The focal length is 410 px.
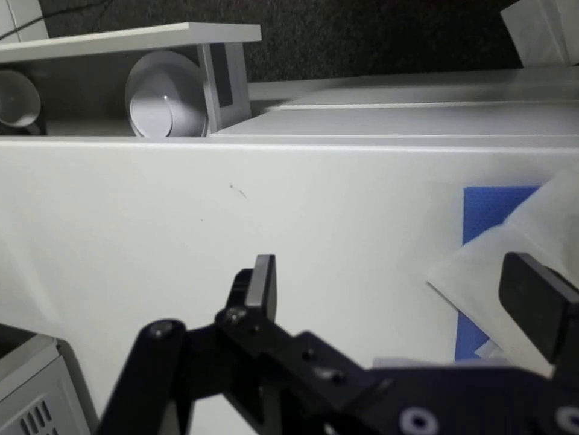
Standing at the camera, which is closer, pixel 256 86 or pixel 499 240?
pixel 499 240

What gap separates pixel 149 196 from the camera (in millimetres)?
433

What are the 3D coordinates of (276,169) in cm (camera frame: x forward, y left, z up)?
(36.3, 1.1, 4.2)

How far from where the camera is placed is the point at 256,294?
13.0 centimetres

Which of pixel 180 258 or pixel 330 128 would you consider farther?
pixel 180 258

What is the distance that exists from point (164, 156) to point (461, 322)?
312mm

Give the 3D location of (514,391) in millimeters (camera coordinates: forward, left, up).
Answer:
(76, -42, -33)

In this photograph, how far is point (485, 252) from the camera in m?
0.303

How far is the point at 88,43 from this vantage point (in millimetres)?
469

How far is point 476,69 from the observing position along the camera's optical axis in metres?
1.047

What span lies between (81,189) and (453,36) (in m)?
0.967

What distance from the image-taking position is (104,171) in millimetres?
446

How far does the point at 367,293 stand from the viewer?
374 millimetres

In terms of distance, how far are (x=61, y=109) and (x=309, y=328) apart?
0.572 m

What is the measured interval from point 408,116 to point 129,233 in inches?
13.08

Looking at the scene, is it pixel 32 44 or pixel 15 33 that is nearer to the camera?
pixel 32 44

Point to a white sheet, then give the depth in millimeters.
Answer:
(553, 32), 954 millimeters

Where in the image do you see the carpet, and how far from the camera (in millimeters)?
(377,40), 1115 millimeters

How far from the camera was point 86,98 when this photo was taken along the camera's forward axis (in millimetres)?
674
